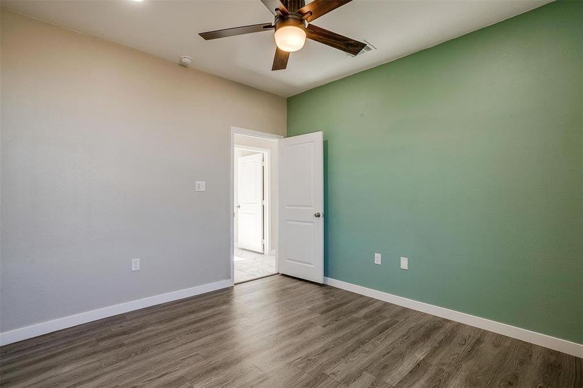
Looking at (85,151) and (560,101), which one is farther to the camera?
(85,151)

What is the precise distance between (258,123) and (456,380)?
3526mm

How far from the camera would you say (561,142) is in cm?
216

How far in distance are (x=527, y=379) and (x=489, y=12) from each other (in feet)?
9.13

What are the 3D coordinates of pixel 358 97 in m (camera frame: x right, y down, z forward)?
(0.85, -1.23, 3.50)

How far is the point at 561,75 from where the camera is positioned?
2.16 meters

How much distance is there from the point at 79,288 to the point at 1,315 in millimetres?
511

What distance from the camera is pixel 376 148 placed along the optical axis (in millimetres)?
3330

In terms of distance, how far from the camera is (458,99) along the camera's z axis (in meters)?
2.68

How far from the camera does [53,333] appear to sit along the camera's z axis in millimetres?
2418

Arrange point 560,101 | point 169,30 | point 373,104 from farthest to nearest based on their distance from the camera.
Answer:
point 373,104 → point 169,30 → point 560,101

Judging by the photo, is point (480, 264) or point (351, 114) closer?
point (480, 264)

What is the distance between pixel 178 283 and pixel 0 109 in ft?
7.41

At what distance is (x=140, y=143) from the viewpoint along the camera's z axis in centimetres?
297

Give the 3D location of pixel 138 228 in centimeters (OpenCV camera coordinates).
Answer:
(-163, 37, 294)

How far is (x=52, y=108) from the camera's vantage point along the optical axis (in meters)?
2.47

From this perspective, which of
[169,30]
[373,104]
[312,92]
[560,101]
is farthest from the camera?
[312,92]

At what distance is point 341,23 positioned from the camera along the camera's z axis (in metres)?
2.44

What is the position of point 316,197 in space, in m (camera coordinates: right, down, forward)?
(0.34, 0.05, 3.77)

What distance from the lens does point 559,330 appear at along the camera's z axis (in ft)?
7.08

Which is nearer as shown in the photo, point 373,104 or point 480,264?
point 480,264

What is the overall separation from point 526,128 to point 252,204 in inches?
183

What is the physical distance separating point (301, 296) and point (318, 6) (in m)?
2.87
